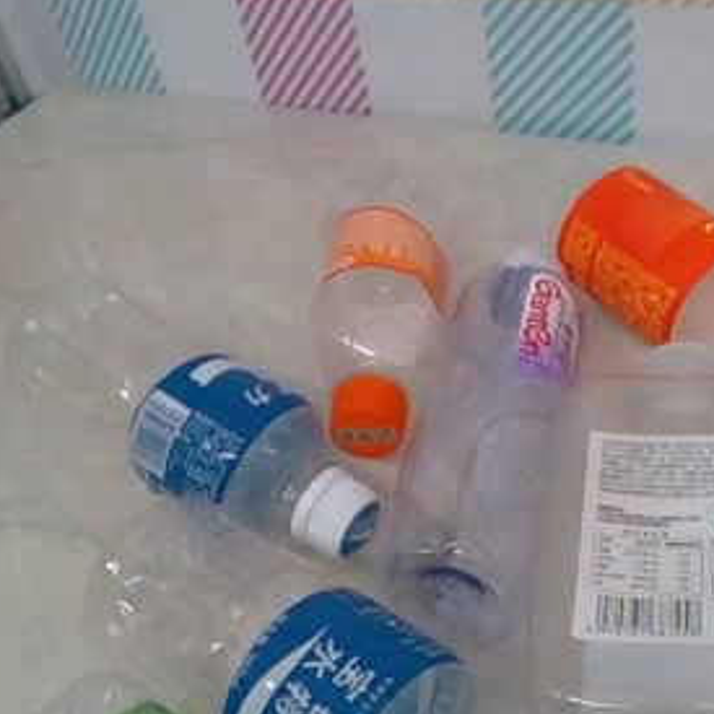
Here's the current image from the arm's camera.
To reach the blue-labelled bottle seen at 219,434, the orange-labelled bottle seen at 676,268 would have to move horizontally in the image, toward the left.
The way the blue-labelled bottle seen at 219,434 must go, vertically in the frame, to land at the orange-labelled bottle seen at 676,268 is up.
